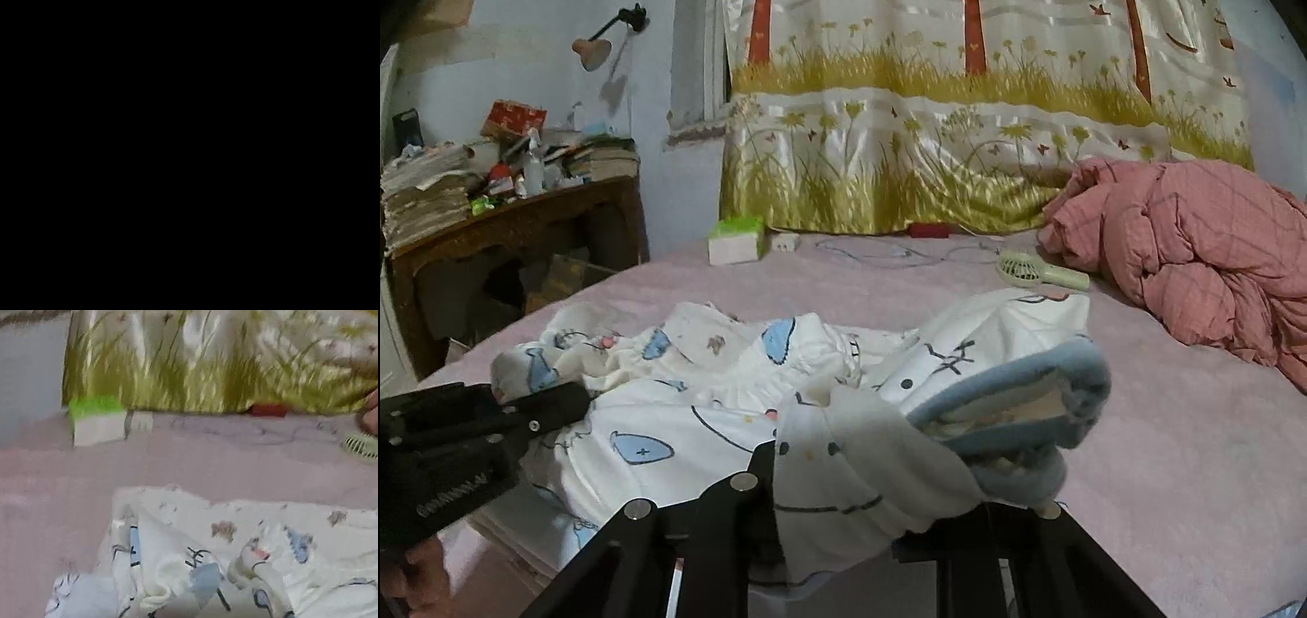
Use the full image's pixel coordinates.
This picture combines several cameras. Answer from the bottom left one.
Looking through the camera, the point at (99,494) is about 0.387 m away.
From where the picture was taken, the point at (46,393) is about 0.917 m away.
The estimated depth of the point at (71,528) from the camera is 0.311 m.
